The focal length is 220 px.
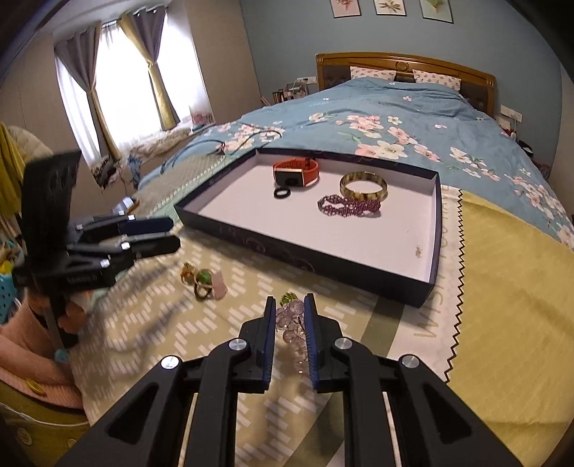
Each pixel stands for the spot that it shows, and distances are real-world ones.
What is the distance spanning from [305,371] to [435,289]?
0.12 metres

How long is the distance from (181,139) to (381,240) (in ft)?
7.75

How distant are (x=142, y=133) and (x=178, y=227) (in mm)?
2484

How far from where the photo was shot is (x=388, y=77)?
133.6 cm

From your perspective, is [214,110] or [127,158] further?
[214,110]

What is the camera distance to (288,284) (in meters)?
0.19

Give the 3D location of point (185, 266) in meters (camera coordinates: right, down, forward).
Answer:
(-0.106, 0.018, 0.210)

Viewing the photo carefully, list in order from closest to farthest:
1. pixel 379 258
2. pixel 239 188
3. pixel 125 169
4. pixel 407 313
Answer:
pixel 407 313 < pixel 379 258 < pixel 239 188 < pixel 125 169

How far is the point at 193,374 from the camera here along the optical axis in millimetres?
67

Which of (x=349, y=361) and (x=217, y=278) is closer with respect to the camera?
(x=349, y=361)

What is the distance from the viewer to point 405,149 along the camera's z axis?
492 millimetres

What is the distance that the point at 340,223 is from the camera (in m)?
0.23

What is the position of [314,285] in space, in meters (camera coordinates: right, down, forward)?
(0.021, 0.031, 0.181)

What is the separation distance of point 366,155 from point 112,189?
2.06 m

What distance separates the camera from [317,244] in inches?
8.34

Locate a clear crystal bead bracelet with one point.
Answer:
(291,325)

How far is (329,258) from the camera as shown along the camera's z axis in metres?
0.16

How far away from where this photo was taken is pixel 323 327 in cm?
9.3
